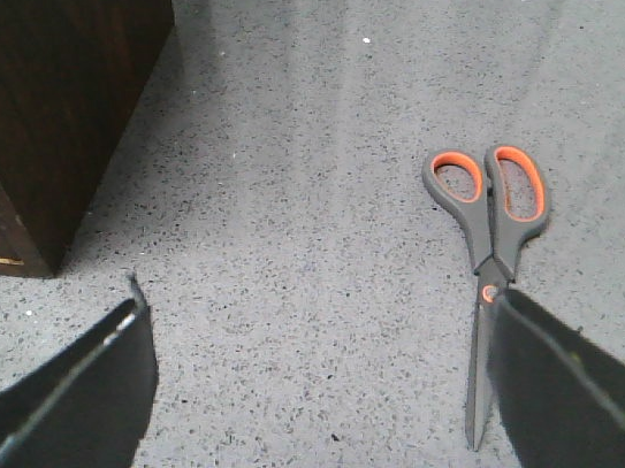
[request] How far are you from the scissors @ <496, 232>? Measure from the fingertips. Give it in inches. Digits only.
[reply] 9
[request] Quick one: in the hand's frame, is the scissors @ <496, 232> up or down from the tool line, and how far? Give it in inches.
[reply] down by 3
